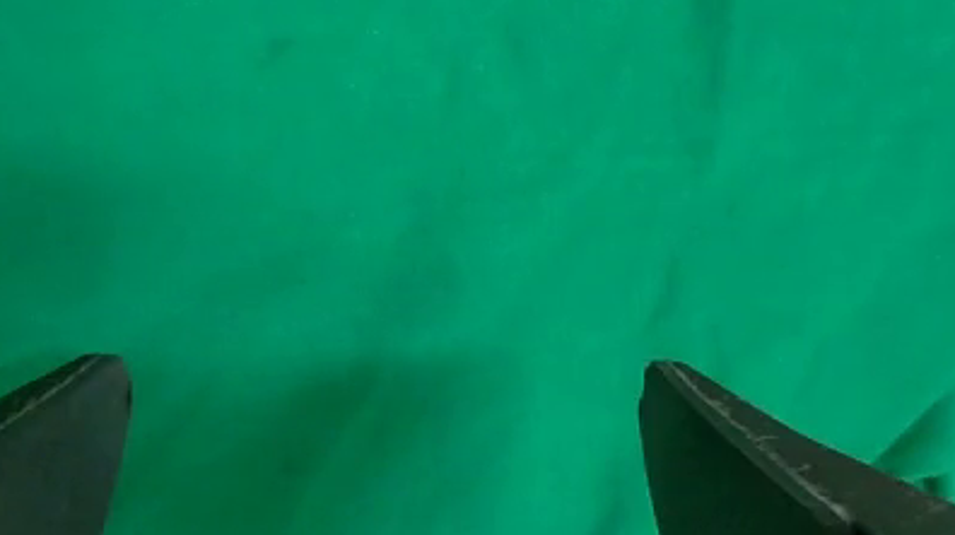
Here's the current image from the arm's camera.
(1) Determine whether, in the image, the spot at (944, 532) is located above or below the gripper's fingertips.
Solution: The spot at (944, 532) appears below the gripper's fingertips in the image.
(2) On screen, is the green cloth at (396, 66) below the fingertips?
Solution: No.
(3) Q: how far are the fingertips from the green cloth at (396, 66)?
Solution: The gap is 6.3 cm.
